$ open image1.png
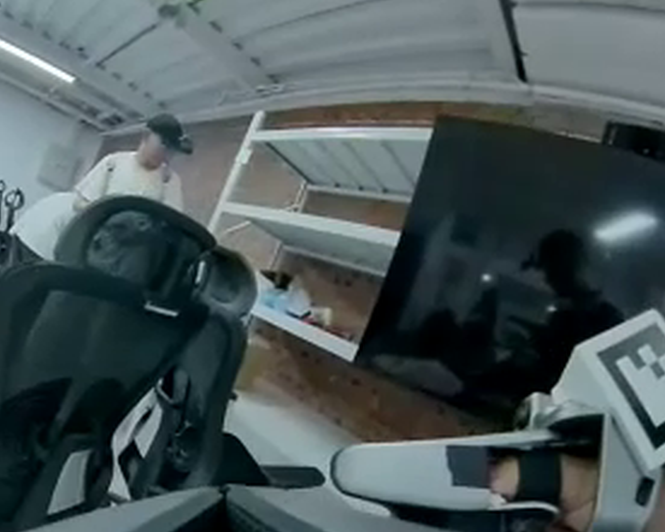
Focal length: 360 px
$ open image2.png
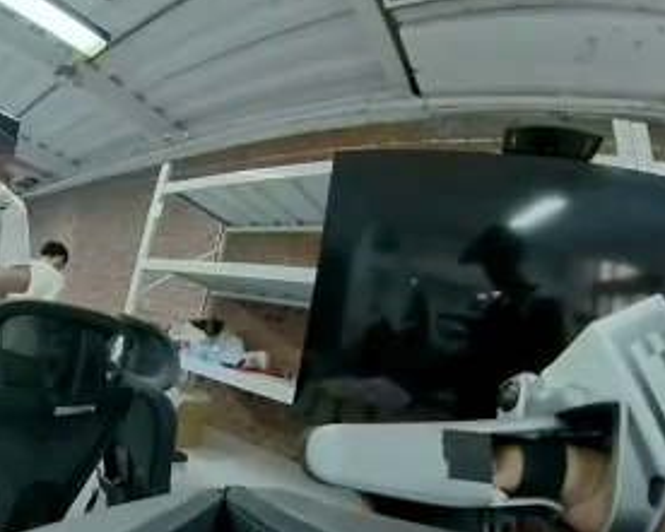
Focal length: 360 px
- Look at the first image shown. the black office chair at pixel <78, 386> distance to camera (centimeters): 57.4
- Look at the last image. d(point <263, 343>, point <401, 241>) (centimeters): 136.8
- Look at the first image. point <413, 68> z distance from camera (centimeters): 256.6
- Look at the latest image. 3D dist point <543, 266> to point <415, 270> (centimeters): 28.3
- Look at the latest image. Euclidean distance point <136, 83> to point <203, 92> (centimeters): 54.6
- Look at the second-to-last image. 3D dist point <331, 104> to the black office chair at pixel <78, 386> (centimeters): 259.0
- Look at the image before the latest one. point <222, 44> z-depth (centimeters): 269.4
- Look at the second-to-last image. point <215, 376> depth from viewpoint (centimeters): 79.0
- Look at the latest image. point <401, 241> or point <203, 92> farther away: point <203, 92>
